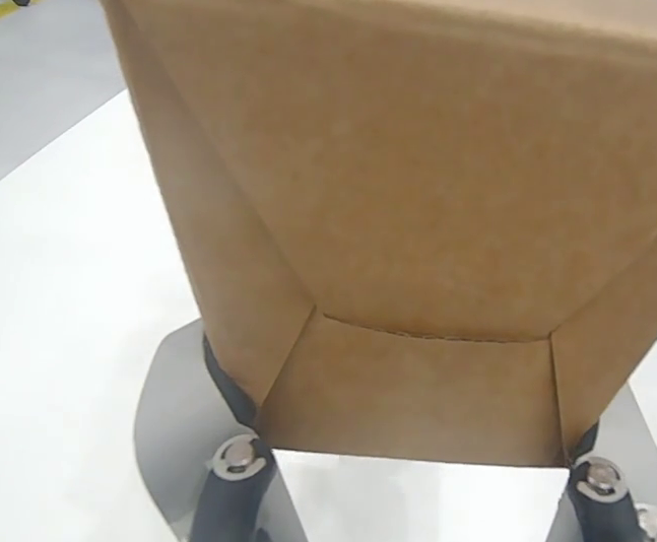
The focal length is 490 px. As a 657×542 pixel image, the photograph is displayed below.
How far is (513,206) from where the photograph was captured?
69mm

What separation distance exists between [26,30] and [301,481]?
2352 millimetres

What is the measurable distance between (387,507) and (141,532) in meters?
0.132

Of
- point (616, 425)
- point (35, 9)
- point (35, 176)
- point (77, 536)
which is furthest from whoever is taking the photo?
point (35, 9)

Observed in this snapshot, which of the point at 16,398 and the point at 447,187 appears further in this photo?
the point at 16,398

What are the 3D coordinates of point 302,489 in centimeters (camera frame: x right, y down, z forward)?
(-1.7, 12.7, 27.6)

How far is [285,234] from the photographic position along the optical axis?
80 millimetres

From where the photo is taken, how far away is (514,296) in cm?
8.0

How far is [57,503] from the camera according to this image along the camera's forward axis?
261 mm

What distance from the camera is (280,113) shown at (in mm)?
67

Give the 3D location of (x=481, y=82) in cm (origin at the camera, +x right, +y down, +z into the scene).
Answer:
(1.8, -2.2, 5.9)

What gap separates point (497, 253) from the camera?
2.93 inches

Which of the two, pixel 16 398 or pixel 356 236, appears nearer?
pixel 356 236

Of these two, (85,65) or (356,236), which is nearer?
(356,236)

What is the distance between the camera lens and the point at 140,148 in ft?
1.647

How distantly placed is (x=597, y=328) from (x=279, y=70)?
6.5 cm

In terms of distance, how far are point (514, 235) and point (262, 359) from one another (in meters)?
0.054

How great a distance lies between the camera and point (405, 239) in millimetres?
76

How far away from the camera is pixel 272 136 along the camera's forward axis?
0.228ft

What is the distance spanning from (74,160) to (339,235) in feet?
1.514

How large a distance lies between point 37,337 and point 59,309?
0.083ft

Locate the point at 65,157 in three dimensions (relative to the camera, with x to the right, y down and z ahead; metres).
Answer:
(-0.223, -0.095, 0.478)

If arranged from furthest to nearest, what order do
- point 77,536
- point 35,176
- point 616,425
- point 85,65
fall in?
point 85,65
point 35,176
point 77,536
point 616,425
